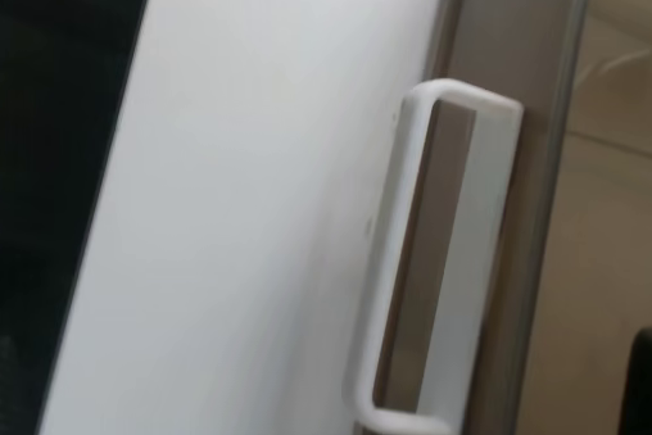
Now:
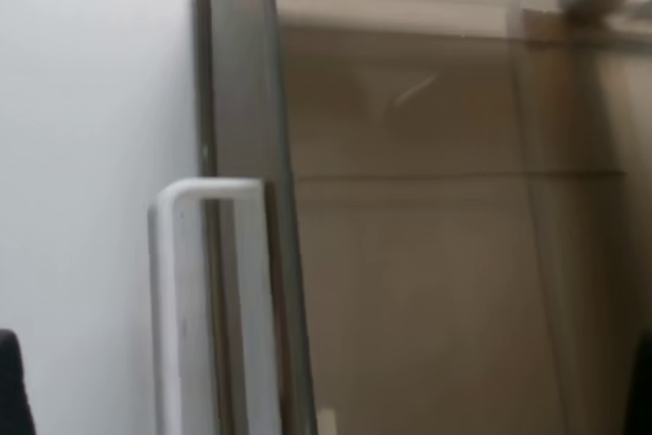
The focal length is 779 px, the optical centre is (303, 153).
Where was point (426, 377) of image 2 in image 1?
[576, 353]
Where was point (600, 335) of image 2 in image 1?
out of view
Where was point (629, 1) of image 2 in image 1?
out of view
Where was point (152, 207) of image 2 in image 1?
[409, 99]
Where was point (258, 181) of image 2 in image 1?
[519, 105]
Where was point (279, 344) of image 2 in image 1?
[499, 272]
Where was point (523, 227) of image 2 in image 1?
out of view
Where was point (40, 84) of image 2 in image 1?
out of view
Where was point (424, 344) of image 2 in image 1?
[583, 320]
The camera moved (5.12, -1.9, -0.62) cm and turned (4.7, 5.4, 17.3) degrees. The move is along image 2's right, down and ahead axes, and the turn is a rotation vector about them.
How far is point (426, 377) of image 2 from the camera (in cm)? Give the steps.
In image 1: (576, 353)
Lens distortion: small
With the camera's turn undone = (576, 353) rotated by (-4.7, -5.4, -17.3) degrees = (557, 335)
Parallax in x = 557 - 426 = 131 px
Pixels from centre = 557 - 303 = 254 px
Depth = (focal length × move right - pixels from centre × move ahead) / parallax = (779 × 5.12 - 254 × (-0.62)) / 131 = (3988.48 - (-157.48)) / 131 = 4145.96 / 131 = 31.6 cm
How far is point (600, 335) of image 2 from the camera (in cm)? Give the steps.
In image 1: out of view, so can't triangulate
Depth ≈ 36.0 cm
